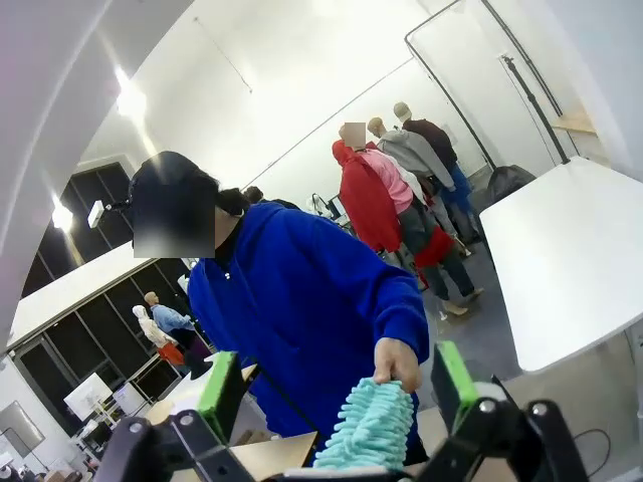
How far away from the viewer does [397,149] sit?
10.234ft

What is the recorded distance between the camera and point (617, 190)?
2.827ft

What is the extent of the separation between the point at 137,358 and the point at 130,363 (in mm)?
185

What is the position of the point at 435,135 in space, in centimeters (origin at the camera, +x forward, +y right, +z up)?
(316.0, 106.1, 107.5)

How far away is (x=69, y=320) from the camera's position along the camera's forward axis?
5835 millimetres

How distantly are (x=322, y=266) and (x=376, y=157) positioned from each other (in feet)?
6.036

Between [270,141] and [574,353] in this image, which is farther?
[270,141]

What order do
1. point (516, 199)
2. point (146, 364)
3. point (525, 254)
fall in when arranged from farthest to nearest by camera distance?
1. point (146, 364)
2. point (516, 199)
3. point (525, 254)

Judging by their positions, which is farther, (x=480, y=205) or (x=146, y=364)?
(x=146, y=364)

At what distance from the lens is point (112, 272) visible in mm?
6215

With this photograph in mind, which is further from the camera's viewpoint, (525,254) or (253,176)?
(253,176)

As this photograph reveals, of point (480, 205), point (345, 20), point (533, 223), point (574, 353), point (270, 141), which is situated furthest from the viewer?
point (270, 141)

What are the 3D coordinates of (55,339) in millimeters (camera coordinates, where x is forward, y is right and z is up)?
(5495, -5166, -1750)

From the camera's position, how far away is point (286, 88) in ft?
16.911

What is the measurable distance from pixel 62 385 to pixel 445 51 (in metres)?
8.075

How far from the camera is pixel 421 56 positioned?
3.095m

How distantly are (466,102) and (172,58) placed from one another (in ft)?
15.476

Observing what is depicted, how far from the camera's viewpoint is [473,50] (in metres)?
2.860

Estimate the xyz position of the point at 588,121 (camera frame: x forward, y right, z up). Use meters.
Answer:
(1.592, 1.540, 0.746)

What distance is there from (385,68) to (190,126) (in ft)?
11.093

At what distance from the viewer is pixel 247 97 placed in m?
5.330

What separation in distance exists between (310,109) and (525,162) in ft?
10.888

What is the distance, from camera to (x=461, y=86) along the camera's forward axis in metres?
3.083
